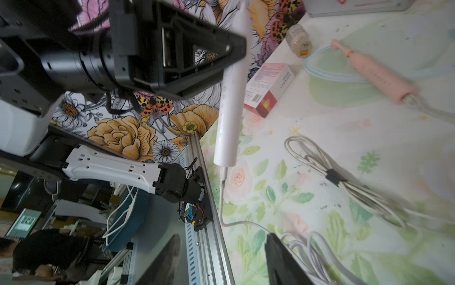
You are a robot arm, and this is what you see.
The metal first-aid case at x=315, y=10 would end up on which side, right or left, if the picture were turned through 180°? Left.
Which half, top or bottom, does the metal first-aid case at x=315, y=10 occupy after the frame is given a three-quarter turn clockwise? Top.
